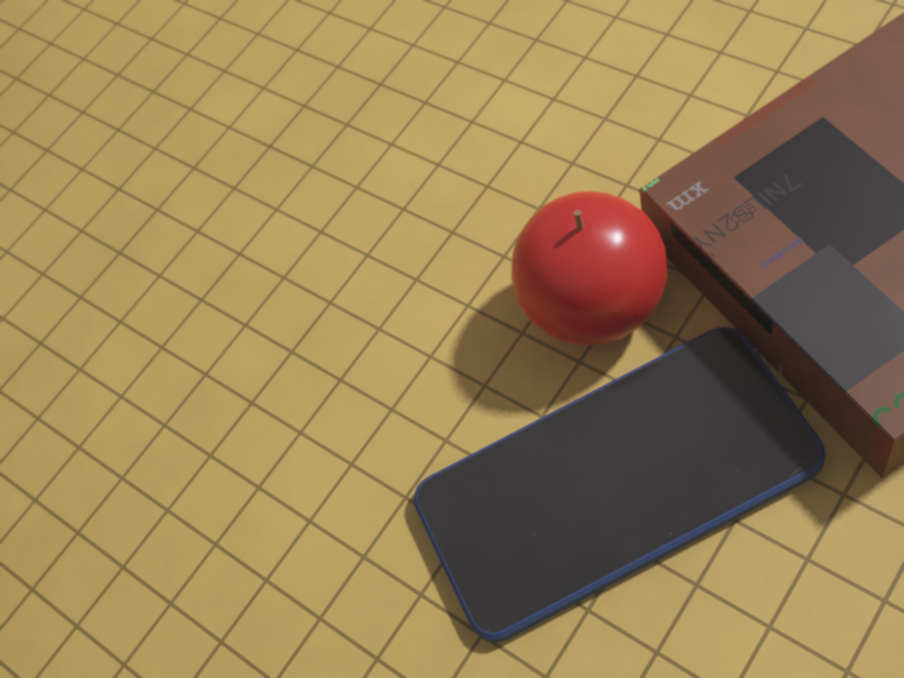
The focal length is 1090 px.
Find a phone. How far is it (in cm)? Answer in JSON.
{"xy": [615, 482], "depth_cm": 41.2}
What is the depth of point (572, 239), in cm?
41.1
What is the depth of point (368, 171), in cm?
52.3
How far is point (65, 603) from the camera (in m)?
0.446
